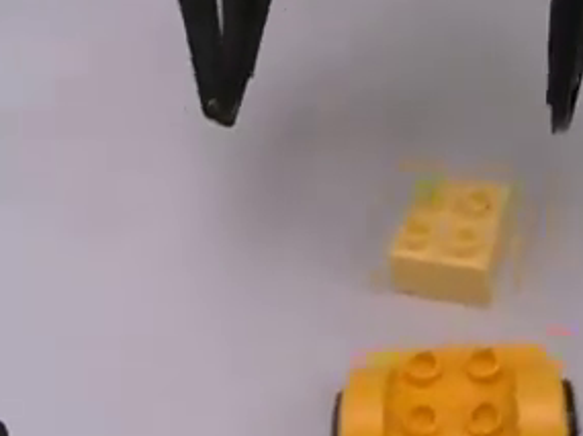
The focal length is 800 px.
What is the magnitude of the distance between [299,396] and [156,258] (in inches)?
3.31

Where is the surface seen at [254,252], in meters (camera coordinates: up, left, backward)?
(-0.012, 0.012, -0.289)

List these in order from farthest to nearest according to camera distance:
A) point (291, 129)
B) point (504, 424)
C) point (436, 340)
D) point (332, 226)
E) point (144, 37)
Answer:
1. point (144, 37)
2. point (291, 129)
3. point (332, 226)
4. point (436, 340)
5. point (504, 424)

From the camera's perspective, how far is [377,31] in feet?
1.200

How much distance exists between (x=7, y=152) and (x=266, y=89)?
11.7 cm

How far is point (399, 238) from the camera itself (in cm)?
25.3

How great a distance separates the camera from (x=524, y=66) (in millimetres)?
325

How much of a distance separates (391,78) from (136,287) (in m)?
0.137

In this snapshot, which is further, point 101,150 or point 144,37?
point 144,37

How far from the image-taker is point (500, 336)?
240 millimetres

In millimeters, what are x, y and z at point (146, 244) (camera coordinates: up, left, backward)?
(-10, 53, -306)

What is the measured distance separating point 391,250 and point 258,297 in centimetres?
5.1

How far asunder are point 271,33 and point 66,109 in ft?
0.329

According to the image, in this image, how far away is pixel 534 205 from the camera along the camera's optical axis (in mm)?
272

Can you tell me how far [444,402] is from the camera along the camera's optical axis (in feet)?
0.682

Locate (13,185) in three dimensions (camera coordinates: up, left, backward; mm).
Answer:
(14, 114, -349)

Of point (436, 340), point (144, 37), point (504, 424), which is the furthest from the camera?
point (144, 37)

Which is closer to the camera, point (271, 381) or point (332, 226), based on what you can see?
point (271, 381)

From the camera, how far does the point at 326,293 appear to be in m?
0.269

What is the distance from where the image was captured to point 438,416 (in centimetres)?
20.3

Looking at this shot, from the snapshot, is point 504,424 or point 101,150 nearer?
point 504,424

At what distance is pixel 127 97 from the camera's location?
375 mm

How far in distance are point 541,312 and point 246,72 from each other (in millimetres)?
117
